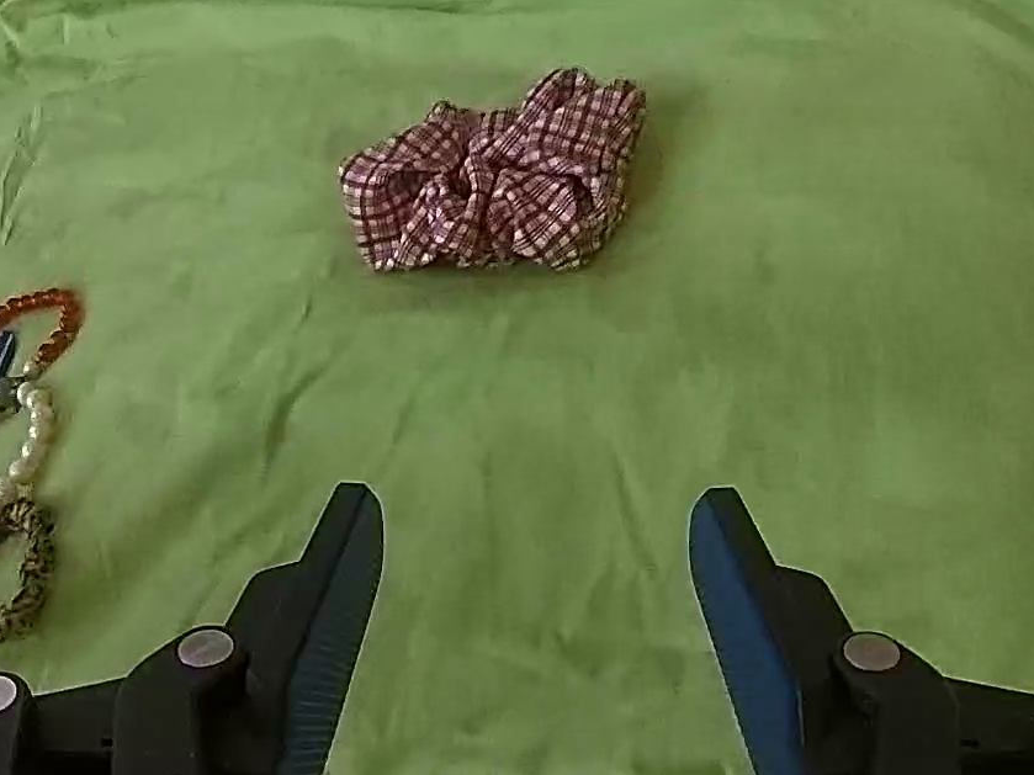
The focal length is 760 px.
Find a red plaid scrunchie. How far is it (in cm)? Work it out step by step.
Position in the image: (505, 191)
Edges: (340, 173), (628, 169)
Apparent span = √((628 - 340)² + (173 - 169)²) = 288 px
Real span ≈ 8.9 cm
Distance = focal length × real span / apparent span = 760 × 8.9 / 288 = 23.5 cm
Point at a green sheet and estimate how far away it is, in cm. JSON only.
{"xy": [795, 444], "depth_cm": 17.9}
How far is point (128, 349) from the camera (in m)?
0.254
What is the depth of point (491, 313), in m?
0.223
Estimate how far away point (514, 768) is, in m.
0.152
